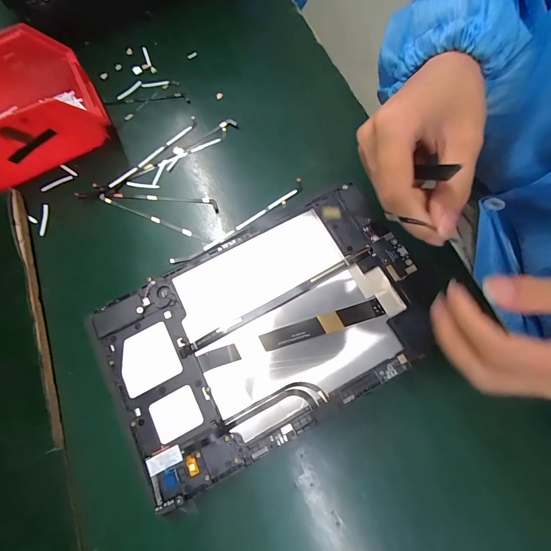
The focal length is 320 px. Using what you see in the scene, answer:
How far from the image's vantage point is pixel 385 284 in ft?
0.815

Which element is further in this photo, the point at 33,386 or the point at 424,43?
the point at 33,386

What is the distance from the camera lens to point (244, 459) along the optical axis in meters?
0.219

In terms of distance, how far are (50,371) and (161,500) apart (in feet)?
0.446

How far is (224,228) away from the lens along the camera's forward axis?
29.5cm

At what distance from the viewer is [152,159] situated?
318 mm

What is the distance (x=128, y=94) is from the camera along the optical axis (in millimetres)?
346

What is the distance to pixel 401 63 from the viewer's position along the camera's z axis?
21.2 cm

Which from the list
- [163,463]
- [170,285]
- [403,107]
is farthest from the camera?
[170,285]

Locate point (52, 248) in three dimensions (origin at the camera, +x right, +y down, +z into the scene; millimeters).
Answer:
(-293, -37, 413)

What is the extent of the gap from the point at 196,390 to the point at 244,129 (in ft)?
0.838

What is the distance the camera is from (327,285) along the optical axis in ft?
0.815

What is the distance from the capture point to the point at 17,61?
0.300 m

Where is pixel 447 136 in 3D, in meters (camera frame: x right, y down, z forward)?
(0.097, -0.078, 0.175)

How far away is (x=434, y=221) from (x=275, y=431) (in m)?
0.170

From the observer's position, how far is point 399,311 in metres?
0.242

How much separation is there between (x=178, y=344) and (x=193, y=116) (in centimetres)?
24.1

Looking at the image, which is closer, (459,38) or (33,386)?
(459,38)

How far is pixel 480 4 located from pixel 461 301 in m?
0.177

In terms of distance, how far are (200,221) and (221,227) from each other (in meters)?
0.022

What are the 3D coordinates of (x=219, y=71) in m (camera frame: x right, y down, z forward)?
(-0.065, -0.238, 0.357)

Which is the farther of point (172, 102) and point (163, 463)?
point (172, 102)

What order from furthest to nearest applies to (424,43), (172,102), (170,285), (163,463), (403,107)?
(172,102) → (170,285) → (163,463) → (424,43) → (403,107)
